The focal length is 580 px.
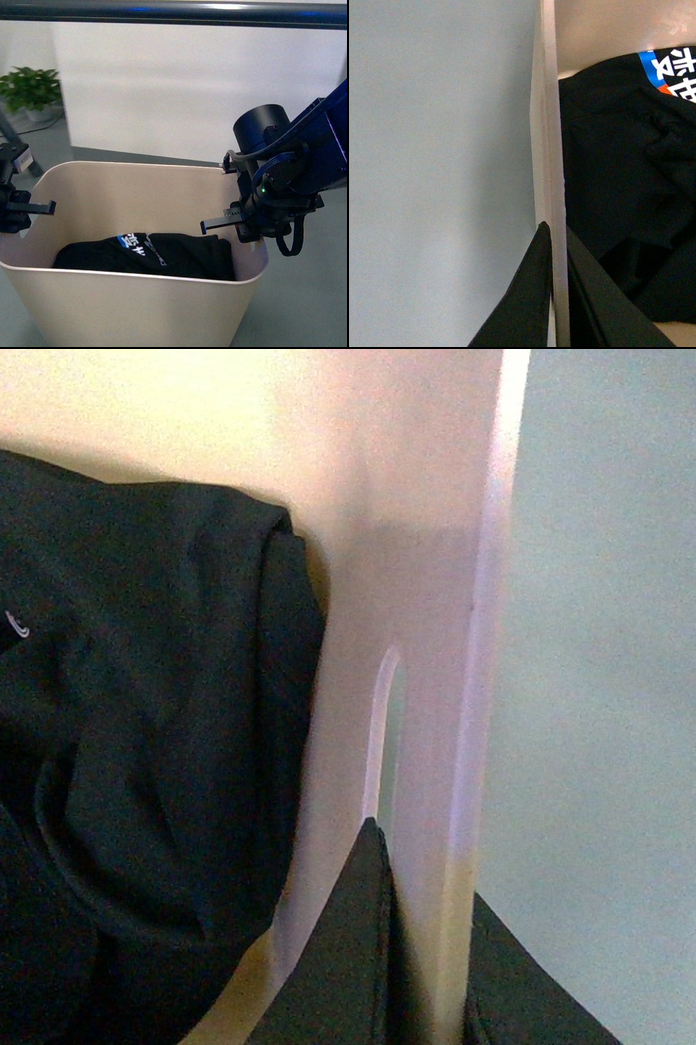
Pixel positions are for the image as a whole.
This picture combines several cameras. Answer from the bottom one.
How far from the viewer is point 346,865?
83 millimetres

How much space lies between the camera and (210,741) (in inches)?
6.87

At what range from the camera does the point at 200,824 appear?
0.17 m

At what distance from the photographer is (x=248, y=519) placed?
7.61 inches

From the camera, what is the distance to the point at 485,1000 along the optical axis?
6.2cm

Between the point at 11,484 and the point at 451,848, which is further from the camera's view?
the point at 11,484

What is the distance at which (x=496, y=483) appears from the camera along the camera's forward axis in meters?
0.07

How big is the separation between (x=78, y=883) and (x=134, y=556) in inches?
4.33

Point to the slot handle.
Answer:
(389, 727)

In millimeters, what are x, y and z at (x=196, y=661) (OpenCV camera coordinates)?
(-49, -11, 184)

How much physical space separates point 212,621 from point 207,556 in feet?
0.08

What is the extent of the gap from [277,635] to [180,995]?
134mm

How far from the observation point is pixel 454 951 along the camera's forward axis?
0.216ft

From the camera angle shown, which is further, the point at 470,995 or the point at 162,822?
the point at 162,822

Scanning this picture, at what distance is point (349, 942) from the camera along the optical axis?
6.8 cm

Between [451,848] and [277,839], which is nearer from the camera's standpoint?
[451,848]

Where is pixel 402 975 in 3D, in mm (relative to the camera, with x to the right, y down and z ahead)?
(7, 37, 76)

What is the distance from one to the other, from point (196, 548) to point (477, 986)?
16.6cm
